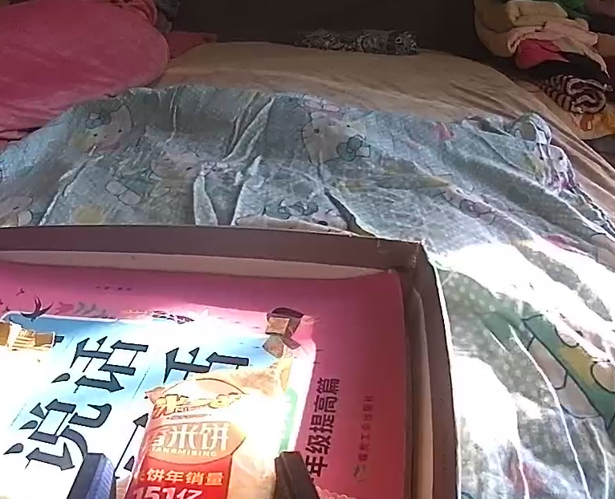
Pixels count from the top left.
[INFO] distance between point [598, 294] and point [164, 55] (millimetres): 1075
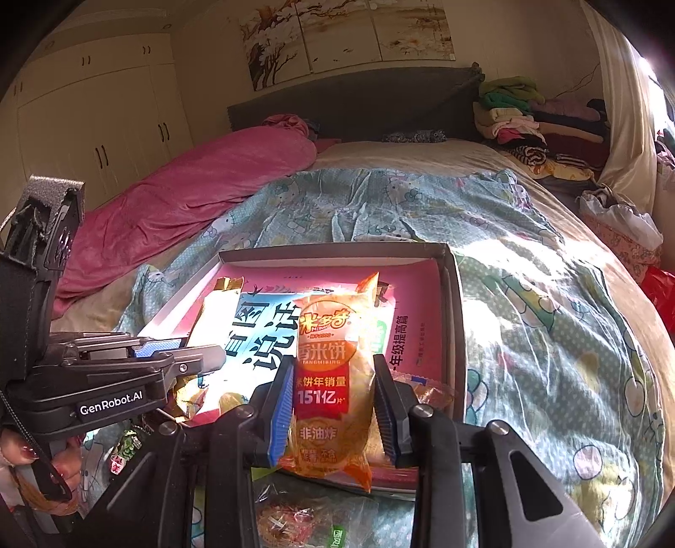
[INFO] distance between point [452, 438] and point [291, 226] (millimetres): 427
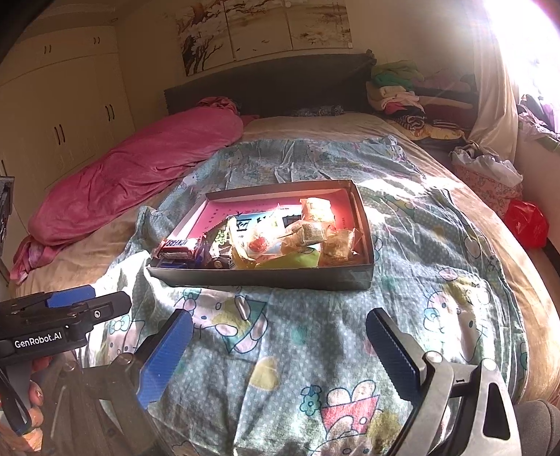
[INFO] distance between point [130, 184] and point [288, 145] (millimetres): 532
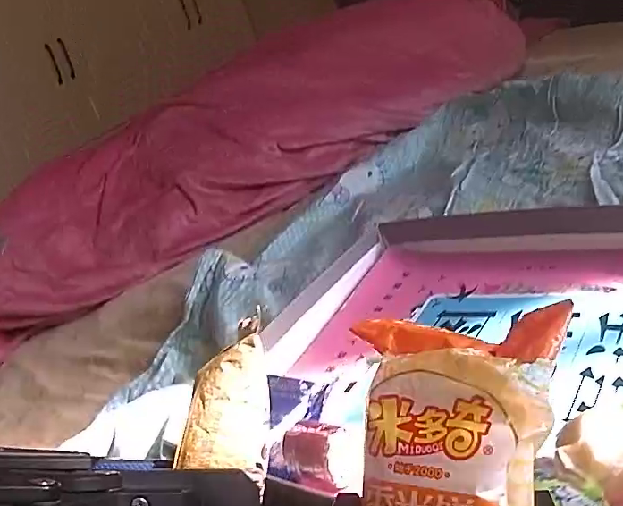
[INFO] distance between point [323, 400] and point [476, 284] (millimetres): 128
